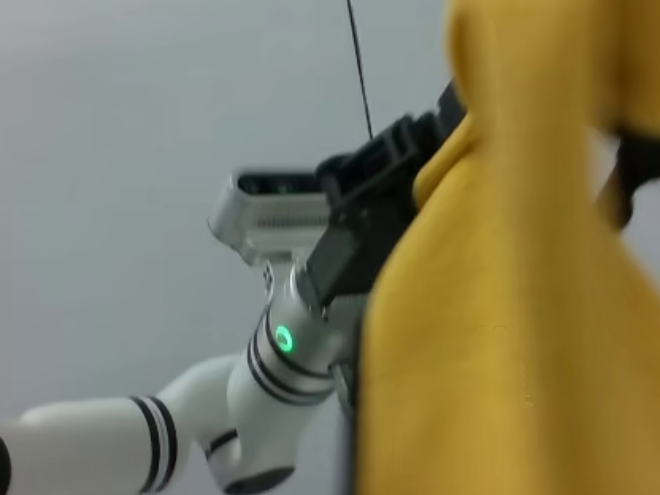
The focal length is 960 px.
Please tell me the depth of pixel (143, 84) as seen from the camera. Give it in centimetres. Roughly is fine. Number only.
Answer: 82
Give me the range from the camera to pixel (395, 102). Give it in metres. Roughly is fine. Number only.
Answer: 0.81
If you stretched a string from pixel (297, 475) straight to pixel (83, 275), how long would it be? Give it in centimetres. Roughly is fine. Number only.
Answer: 24
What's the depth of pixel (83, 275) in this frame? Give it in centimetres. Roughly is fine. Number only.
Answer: 80
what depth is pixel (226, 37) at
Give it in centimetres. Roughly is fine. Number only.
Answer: 82
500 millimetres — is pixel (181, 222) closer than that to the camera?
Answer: no
